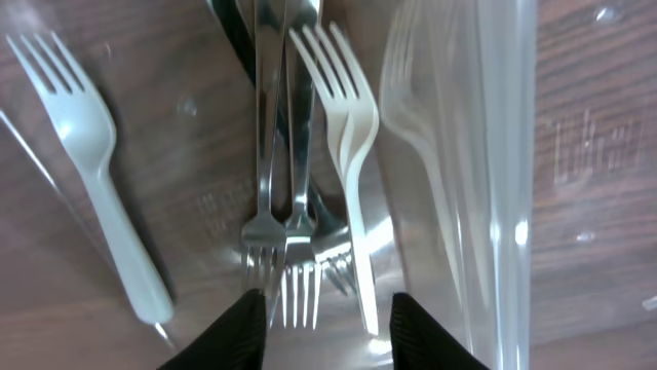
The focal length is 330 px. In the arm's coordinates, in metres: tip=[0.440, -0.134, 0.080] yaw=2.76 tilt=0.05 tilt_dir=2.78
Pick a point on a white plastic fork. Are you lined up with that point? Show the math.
White plastic fork: at (74, 104)
Where the gripper would land: (321, 180)
Gap right in the image ≈ -0.105 m
Gap up in the image ≈ 0.041 m
Image right, in the arm's axes = (cos(yaw), sin(yaw)) = (cos(2.76), sin(2.76)) = (-0.928, 0.372)
Image up, in the arm's axes = (-sin(yaw), cos(yaw)) = (-0.372, -0.928)
Move = gap right * image right + gap up * image up = -0.105 * (-0.928, 0.372) + 0.041 * (-0.372, -0.928) = (0.082, -0.077) m
New position = tip + move = (0.440, -0.134) + (0.082, -0.077) = (0.522, -0.211) m
Length of the move = sqrt(0.082^2 + (-0.077)^2) = 0.112 m
Lined up (within 0.02 m)? 0.112 >= 0.02, so no
